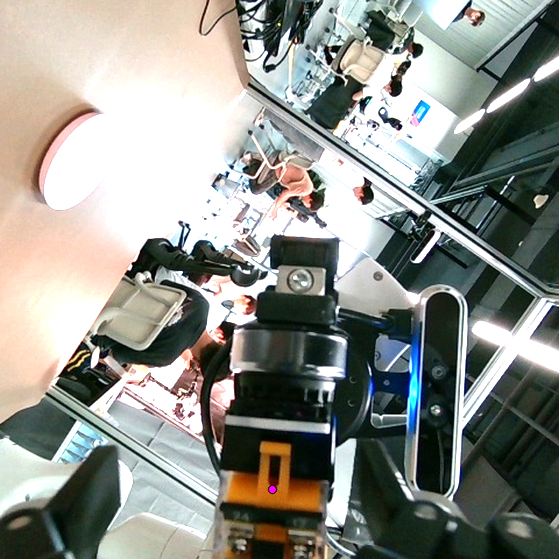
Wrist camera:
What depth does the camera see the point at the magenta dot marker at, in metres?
0.141 m
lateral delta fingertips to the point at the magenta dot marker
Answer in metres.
Right: 0.011 m
